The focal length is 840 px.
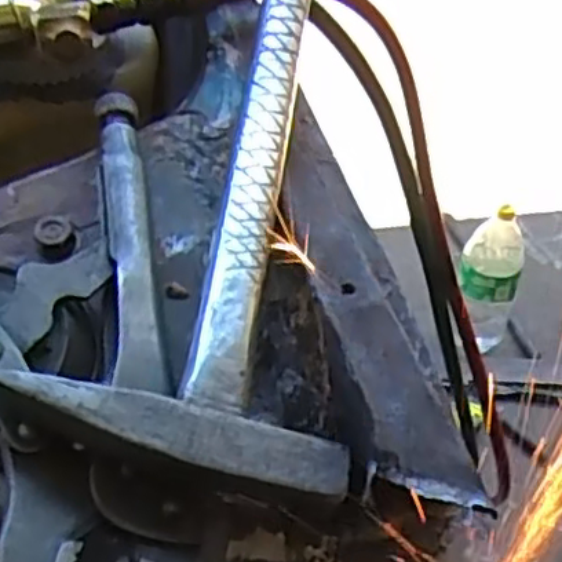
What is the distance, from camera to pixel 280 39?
37.0 cm

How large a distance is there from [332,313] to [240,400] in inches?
1.82

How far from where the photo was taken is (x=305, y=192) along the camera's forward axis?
34.9 centimetres

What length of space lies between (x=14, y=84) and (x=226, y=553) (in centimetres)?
23.3

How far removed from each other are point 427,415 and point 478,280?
3.762ft

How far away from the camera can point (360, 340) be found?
0.30 m

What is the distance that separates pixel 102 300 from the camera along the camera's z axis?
0.33m

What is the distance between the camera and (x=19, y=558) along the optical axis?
0.845 ft

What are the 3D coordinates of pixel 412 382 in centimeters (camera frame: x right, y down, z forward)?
(4.5, 3.5, 28.9)

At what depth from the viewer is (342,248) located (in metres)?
0.33

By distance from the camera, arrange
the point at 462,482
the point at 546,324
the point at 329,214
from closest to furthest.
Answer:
the point at 462,482
the point at 329,214
the point at 546,324

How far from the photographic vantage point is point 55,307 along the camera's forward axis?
1.000ft

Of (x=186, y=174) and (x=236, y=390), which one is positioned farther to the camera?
(x=186, y=174)

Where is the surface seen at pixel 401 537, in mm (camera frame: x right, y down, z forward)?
(43, 92, 299)

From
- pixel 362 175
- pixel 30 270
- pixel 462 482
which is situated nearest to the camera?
pixel 462 482

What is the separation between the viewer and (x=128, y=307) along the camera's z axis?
30.9 centimetres

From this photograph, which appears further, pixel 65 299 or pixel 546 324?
pixel 546 324

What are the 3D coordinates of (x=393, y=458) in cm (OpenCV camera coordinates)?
(3.6, 5.7, 26.8)

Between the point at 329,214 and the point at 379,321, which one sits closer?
the point at 379,321

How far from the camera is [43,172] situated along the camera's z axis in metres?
0.37

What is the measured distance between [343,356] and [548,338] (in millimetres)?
1408

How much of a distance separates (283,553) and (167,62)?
26.3 cm

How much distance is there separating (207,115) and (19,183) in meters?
0.09
